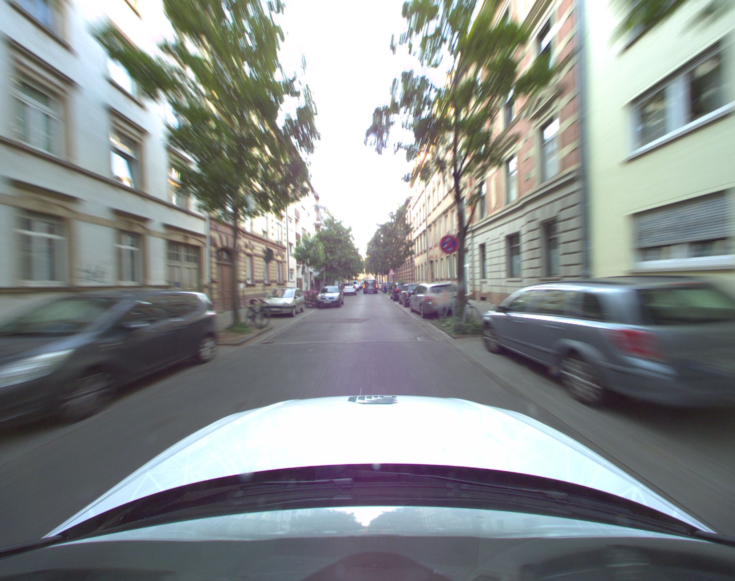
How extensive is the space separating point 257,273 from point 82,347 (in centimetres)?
1890

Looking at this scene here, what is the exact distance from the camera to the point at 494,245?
1573cm

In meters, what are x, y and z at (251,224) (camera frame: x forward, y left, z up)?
(21.24, 8.29, 4.65)

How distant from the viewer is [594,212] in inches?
343

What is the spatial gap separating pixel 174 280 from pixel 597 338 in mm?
14734

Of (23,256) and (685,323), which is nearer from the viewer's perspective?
(685,323)

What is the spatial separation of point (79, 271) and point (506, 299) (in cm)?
1125

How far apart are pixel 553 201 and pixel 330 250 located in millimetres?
28092

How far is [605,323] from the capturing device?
3.26 meters

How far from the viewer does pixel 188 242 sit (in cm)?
1380

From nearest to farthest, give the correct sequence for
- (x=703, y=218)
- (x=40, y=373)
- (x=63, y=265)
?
(x=40, y=373)
(x=703, y=218)
(x=63, y=265)

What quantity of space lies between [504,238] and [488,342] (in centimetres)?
981

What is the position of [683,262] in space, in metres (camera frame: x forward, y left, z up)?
(6.47, -6.89, 0.61)

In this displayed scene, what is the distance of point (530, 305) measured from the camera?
480 centimetres

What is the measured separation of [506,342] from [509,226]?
10.1 m

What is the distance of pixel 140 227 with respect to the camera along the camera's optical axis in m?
10.8

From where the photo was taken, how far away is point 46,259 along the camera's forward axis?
8.05 m

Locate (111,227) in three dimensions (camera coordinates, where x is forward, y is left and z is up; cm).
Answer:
(957, 823, 201)

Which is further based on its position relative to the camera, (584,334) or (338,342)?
(338,342)

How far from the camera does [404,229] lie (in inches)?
1376

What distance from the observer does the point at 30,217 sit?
7.43 meters

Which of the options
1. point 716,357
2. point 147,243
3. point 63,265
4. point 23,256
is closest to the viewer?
point 716,357

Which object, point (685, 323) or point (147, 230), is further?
point (147, 230)
